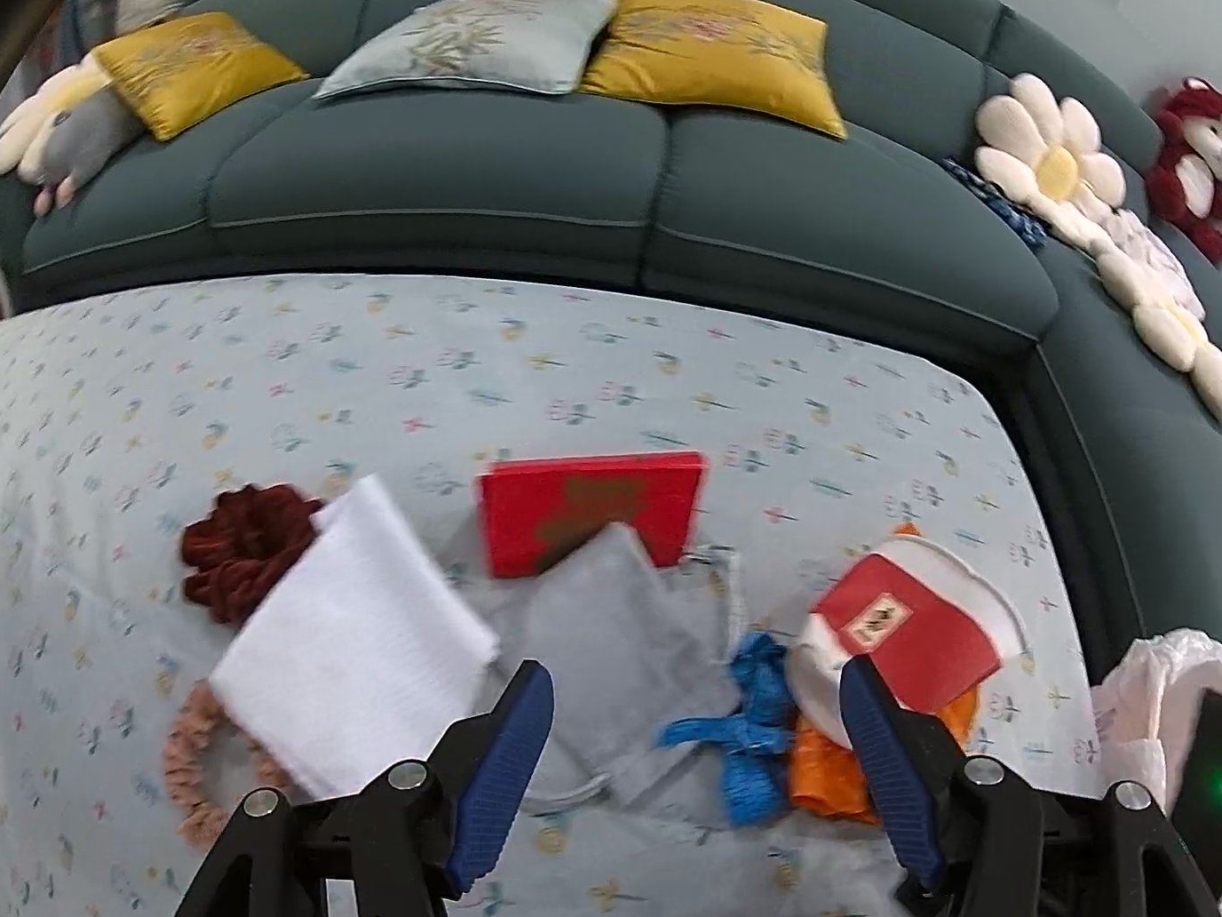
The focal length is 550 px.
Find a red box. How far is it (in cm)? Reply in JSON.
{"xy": [540, 510], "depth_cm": 21.3}
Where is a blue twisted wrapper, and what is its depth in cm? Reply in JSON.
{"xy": [757, 735], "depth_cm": 20.0}
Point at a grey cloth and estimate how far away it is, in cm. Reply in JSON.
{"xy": [619, 647], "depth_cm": 22.0}
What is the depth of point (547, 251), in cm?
65.4
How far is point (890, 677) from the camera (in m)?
0.19
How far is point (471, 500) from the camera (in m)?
0.24
